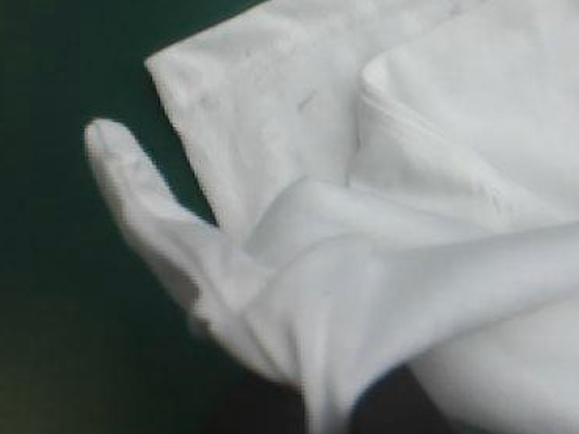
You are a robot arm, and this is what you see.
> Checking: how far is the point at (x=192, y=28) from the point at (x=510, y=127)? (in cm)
Approximately 12.0 centimetres
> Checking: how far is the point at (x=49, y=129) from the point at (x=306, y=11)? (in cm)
Approximately 10.1 centimetres
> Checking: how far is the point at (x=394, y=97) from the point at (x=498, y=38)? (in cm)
Approximately 4.6 centimetres
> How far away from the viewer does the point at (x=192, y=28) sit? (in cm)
Approximately 28.1 centimetres
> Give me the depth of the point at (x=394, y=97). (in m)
Approximately 0.267 metres
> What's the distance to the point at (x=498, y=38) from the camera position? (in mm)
Approximately 275 millimetres
